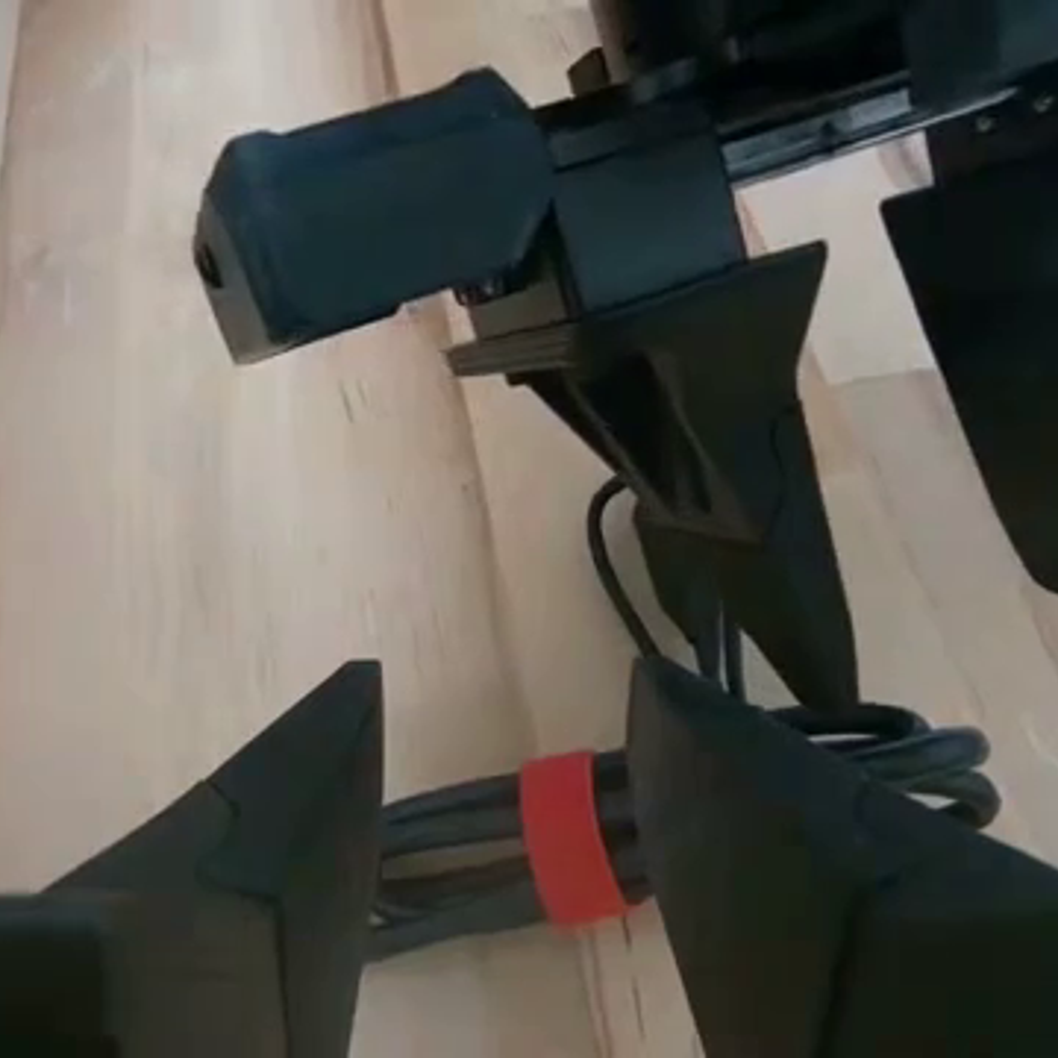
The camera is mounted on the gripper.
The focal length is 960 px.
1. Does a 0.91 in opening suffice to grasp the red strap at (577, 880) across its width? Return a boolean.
true
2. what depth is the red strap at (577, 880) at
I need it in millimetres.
163 mm
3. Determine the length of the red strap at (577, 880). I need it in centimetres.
2.8 cm
